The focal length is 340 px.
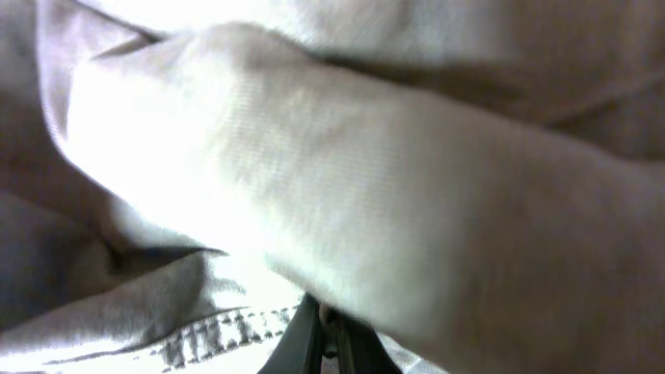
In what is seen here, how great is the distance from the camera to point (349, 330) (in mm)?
68

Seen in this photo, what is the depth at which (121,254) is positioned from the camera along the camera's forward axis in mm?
125

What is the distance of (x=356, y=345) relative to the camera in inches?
2.45

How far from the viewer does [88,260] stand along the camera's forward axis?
0.404 feet

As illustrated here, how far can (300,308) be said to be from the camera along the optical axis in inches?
3.18

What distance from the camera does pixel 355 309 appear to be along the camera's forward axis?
0.086m

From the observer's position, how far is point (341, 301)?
8.6 cm
